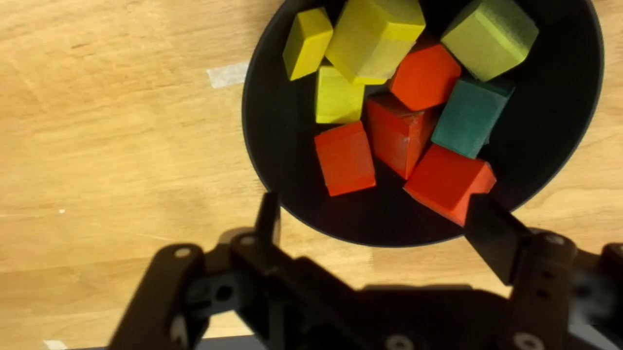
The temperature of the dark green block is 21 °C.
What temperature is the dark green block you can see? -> The dark green block is at 21 °C.
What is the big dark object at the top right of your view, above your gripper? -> It is a black bowl.
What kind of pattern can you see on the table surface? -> Light wood grain
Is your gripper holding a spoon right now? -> No, it isn't.
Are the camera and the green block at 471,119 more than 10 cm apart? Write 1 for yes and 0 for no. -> 1
